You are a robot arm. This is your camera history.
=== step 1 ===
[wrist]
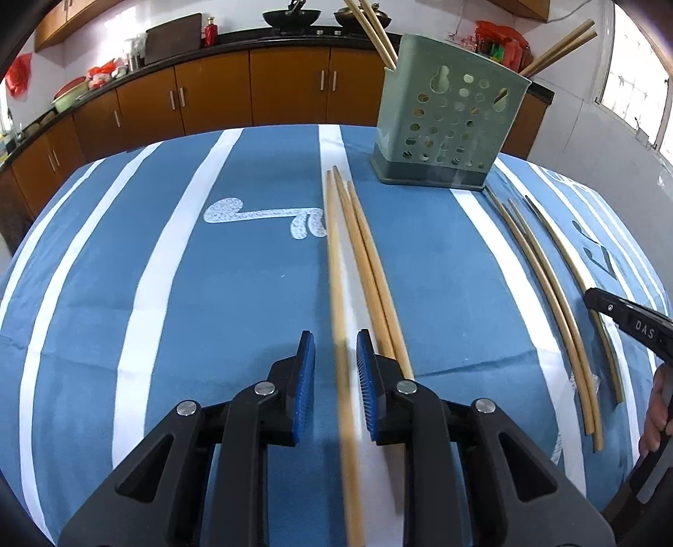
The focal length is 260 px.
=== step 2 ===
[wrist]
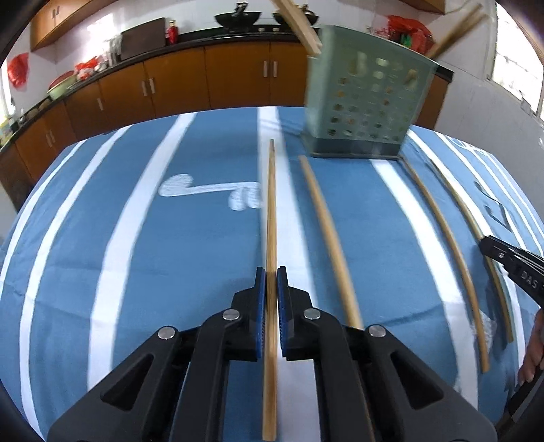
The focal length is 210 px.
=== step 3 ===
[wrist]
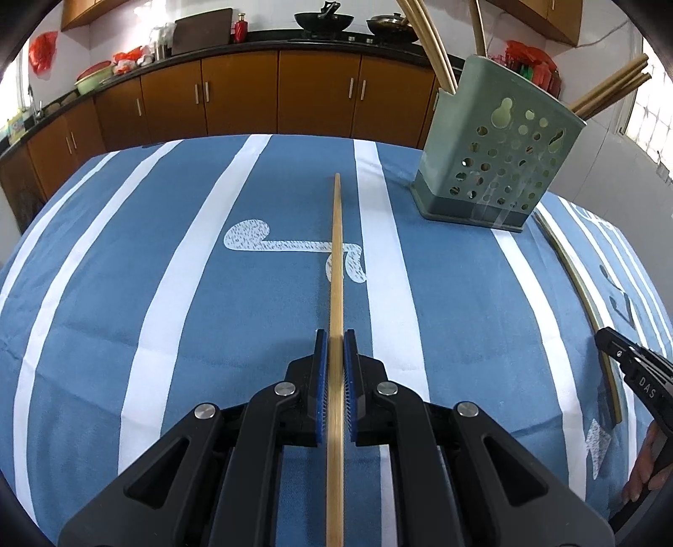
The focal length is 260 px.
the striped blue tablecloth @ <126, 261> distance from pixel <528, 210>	36.0cm
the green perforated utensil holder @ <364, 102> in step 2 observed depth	17.1cm
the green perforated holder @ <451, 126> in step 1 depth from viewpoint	18.8cm
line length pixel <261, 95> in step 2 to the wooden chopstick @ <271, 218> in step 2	127.3cm
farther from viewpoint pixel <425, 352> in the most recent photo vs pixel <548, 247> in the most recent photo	Pixel <548, 247> in the most recent photo
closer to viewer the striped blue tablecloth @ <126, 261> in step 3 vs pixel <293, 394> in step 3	Pixel <293, 394> in step 3
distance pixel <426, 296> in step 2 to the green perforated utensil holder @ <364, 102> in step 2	18.5cm
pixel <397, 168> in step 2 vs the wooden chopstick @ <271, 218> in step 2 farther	Pixel <397, 168> in step 2
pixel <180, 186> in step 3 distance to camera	20.8cm
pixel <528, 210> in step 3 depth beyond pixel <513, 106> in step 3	8.3cm
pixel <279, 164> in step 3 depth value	24.3cm
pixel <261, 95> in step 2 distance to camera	115.6cm
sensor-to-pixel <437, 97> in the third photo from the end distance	16.4cm
